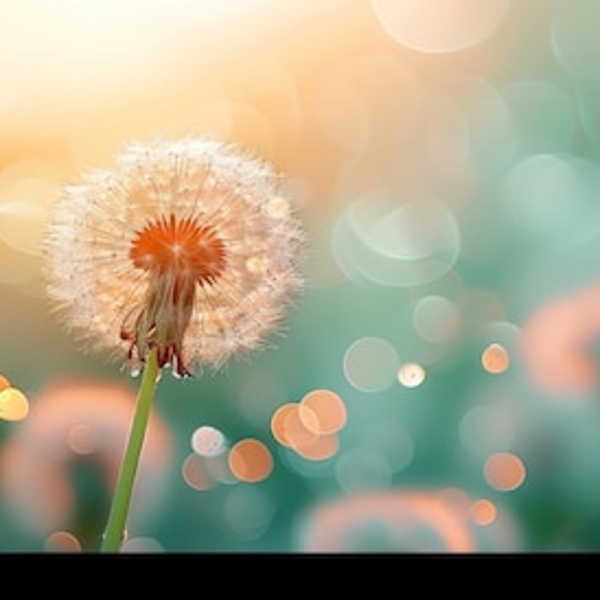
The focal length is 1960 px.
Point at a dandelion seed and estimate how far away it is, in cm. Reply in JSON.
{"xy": [174, 255], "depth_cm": 34.2}
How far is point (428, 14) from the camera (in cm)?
37.3
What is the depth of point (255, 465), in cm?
36.2
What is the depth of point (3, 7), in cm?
37.3
